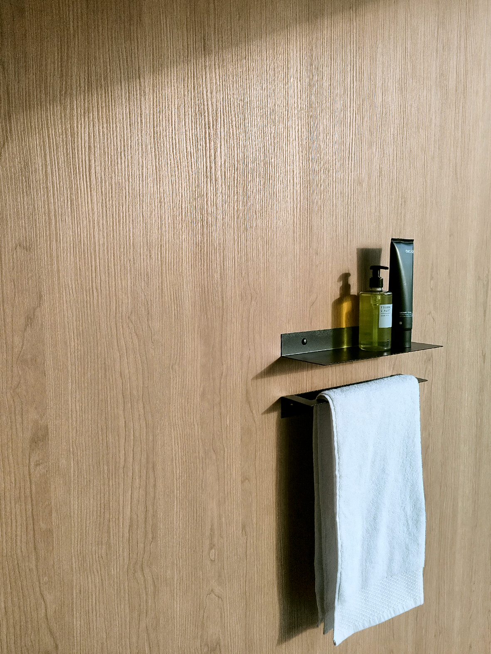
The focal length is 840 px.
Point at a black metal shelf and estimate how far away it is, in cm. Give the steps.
Location: (334, 347)
Opposite edges: (282, 345), (440, 347)
Span in pixels = √((440 − 282)² + (347 − 345)²) = 158 px
True span ≈ 28.5 cm
Distance = focal length × true span ÷ span in pixels = 840 × 28.5 ÷ 158 = 151.5 cm
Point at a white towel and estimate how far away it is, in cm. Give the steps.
Location: (368, 504)
Opposite edges: (363, 628), (374, 380)
Span in pixels = √((374 − 363)² + (628 − 380)²) = 248 px
True span ≈ 44.7 cm
Distance = focal length × true span ÷ span in pixels = 840 × 44.7 ÷ 248 = 151.4 cm
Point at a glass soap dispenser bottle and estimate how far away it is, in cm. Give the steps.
Location: (375, 314)
Opposite edges: (374, 351), (377, 265)
Span in pixels = √((377 − 374)² + (351 − 265)²) = 86 px
True span ≈ 15.7 cm
Distance = focal length × true span ÷ span in pixels = 840 × 15.7 ÷ 86 = 153.3 cm
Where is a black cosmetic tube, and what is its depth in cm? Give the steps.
Location: (400, 291)
Opposite edges: (400, 239), (400, 348)
Span in pixels = 348 − 239 = 109 px
True span ≈ 20.6 cm
Distance = focal length × true span ÷ span in pixels = 840 × 20.6 ÷ 109 = 158.8 cm
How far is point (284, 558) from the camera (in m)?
1.518
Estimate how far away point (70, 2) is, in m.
1.224
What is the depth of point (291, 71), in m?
1.432
